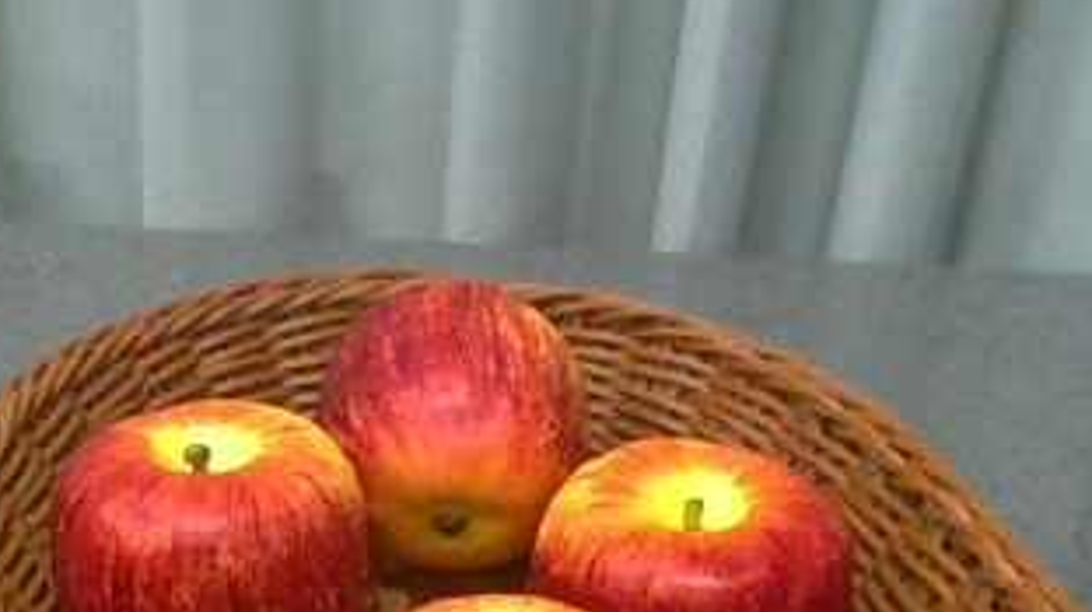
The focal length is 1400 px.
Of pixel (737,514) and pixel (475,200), pixel (737,514) is higher.
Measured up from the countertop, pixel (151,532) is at 2.8 inches.
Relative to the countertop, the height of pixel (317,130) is 1.5 inches.
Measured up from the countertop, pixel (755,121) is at 2.2 inches.
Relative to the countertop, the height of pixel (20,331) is 0.0 inches.
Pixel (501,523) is 1.8 inches above the countertop.
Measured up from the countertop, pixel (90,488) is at 2.8 inches.
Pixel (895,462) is 2.6 inches above the countertop.
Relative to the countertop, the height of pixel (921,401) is 0.0 inches.
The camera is 8.8 inches above the countertop.
